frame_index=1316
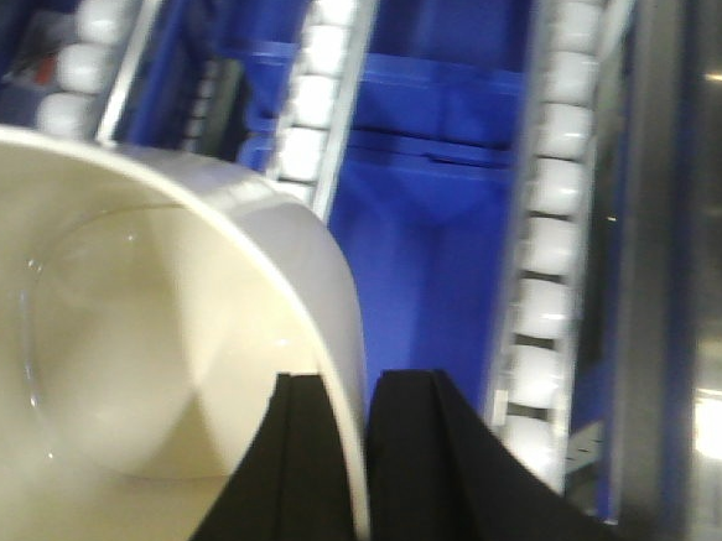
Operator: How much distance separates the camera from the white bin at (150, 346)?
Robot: 0.167m.
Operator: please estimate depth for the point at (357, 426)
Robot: 0.092m.
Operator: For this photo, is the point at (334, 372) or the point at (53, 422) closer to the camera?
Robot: The point at (334, 372).
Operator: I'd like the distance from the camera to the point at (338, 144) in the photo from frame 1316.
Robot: 0.376m.
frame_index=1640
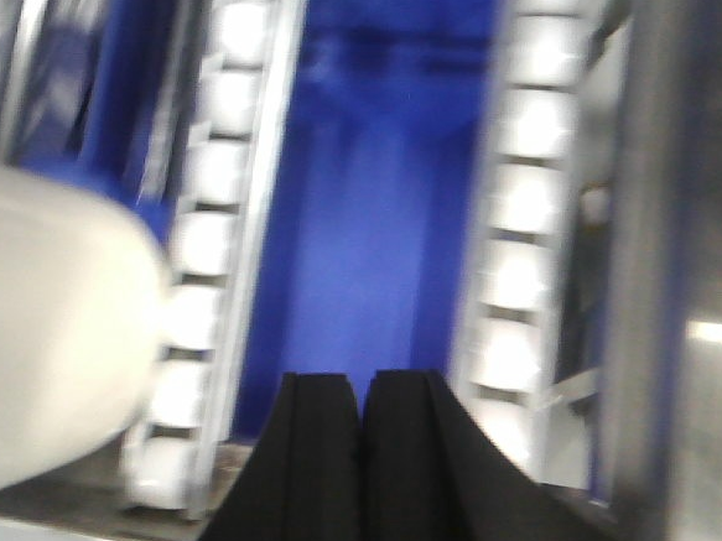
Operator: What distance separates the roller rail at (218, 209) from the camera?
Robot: 0.286m.
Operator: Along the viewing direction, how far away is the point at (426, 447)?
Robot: 0.093m.
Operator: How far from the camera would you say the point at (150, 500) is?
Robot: 0.271m.
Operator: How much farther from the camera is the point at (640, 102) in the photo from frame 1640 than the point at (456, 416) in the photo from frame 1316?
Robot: 0.182m.
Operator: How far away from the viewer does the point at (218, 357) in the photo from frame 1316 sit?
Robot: 0.166m.
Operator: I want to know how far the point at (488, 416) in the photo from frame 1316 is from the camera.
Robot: 0.316m.
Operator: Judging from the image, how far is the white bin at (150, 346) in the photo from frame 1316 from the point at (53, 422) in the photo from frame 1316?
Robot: 0.032m.
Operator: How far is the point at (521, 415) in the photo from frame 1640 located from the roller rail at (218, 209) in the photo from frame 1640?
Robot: 0.165m.
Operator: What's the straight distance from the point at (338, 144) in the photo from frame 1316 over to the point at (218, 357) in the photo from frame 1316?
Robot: 0.235m.
